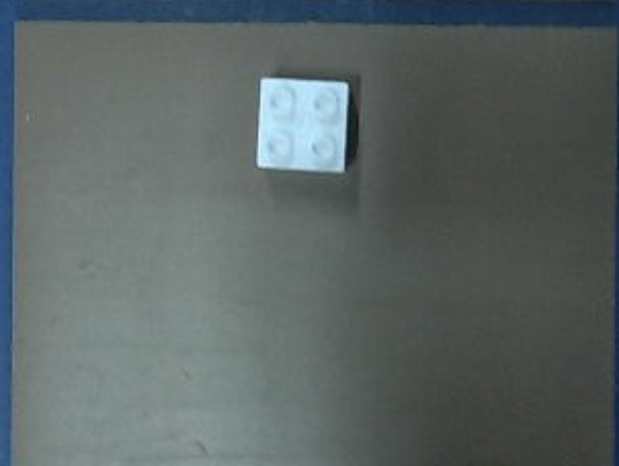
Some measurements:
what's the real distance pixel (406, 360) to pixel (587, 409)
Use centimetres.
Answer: about 7.0 cm
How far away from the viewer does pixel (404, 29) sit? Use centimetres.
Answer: about 35.7 cm
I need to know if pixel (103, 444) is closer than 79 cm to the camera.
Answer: yes
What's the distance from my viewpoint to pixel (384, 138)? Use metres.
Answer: about 0.361 m
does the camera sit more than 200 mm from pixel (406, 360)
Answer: yes
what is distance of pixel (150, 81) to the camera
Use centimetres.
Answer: about 36.7 cm
